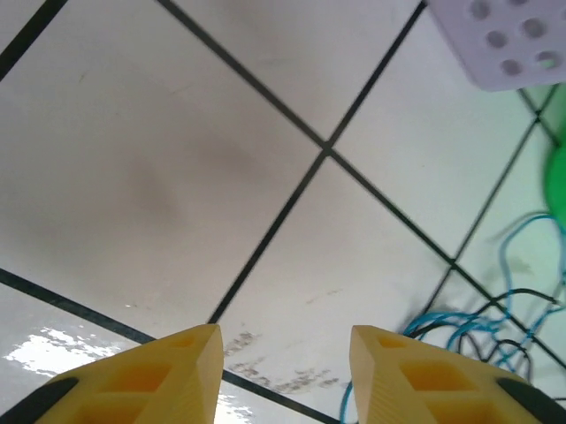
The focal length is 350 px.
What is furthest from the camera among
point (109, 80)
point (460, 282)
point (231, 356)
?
point (460, 282)

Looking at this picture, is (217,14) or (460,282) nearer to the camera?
(217,14)

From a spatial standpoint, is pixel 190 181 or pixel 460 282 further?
pixel 460 282

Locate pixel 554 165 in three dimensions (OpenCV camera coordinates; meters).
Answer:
(0.160, -0.028, 0.202)

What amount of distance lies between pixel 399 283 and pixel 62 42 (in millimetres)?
166

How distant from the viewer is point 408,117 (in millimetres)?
161

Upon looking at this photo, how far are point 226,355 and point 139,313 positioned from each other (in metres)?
0.039

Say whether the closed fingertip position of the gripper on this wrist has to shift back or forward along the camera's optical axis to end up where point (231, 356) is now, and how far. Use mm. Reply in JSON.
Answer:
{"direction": "forward", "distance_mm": 47}

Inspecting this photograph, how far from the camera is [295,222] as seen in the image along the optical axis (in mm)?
145

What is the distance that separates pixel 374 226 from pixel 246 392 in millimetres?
92

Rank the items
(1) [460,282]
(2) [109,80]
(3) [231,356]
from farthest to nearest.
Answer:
(1) [460,282]
(3) [231,356]
(2) [109,80]

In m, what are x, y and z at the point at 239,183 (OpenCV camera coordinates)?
(-0.016, -0.012, 0.133)

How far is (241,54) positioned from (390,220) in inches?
3.84

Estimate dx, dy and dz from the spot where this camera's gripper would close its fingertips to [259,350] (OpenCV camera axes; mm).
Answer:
(-11, 23, 52)

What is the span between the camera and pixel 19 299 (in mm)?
109

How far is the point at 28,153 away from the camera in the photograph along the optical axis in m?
0.105

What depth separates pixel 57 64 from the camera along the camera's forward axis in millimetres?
105

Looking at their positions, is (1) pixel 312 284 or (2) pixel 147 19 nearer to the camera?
(2) pixel 147 19

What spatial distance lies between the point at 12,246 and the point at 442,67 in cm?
18.7

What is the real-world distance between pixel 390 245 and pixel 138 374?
0.126m

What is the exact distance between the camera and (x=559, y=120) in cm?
20.6

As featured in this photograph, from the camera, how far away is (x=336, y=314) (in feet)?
0.523

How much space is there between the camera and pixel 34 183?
0.106 m

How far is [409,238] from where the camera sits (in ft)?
0.561

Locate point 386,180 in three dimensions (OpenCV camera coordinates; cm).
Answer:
(4.9, -1.5, 16.1)

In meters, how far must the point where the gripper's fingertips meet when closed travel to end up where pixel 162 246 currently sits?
0.058

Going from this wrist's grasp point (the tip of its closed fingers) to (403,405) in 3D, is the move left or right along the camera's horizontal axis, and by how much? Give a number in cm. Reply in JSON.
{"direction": "right", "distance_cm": 1.9}
